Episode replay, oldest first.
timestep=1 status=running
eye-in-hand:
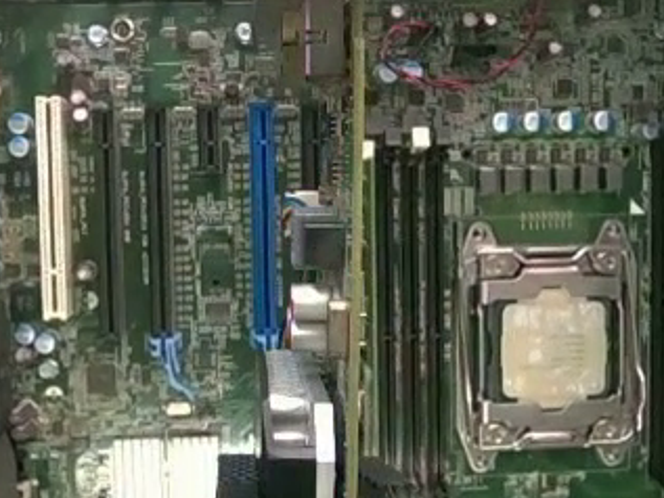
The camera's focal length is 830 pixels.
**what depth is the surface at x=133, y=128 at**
0.321 metres.

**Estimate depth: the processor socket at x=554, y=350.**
0.342 metres.

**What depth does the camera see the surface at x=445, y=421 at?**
0.344 metres.

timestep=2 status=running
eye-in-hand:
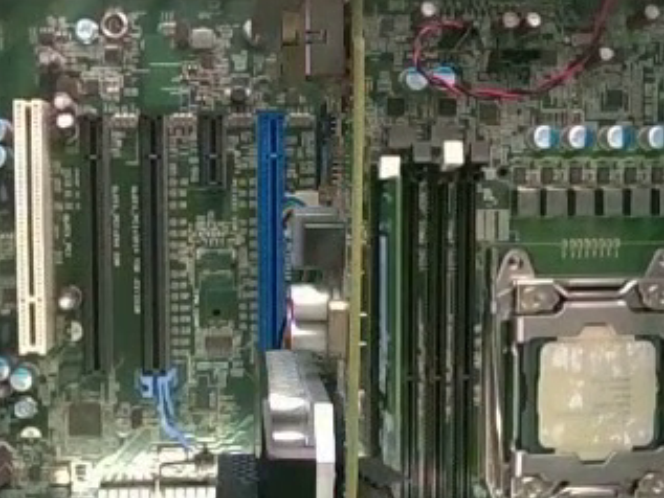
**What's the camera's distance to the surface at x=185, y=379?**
0.291 metres.

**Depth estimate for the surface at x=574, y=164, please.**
0.302 metres.

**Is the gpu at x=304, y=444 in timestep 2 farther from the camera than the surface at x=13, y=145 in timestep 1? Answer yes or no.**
No.

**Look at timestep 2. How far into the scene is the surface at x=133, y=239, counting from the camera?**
0.285 metres.

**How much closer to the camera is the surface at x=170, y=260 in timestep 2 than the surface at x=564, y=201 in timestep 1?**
0.057 metres.

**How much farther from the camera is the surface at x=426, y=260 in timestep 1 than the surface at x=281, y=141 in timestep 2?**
0.053 metres.

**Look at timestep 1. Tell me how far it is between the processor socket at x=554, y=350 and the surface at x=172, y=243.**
0.159 metres.

